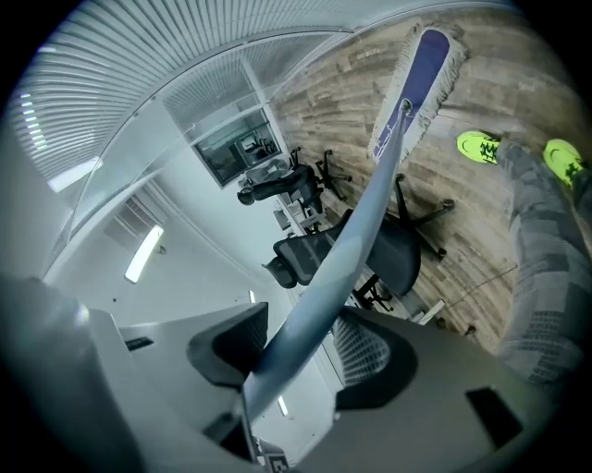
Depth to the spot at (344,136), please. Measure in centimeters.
119.2 cm, roughly.
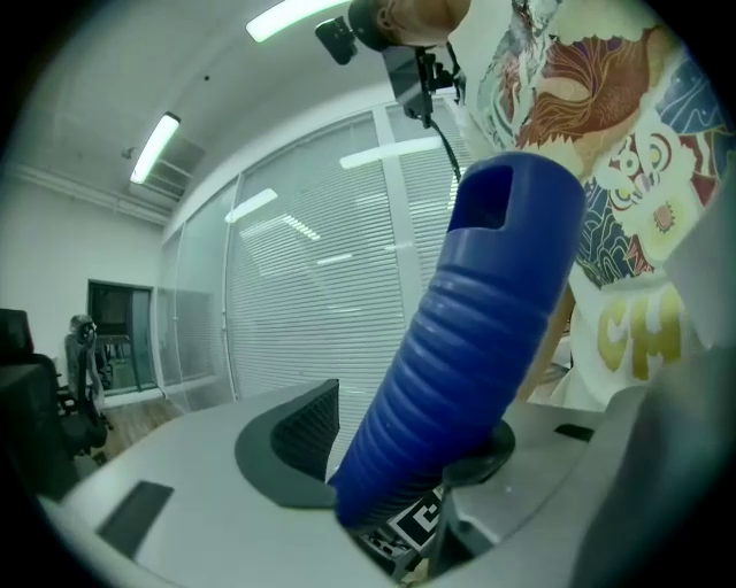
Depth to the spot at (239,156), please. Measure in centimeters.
126.3 cm, roughly.
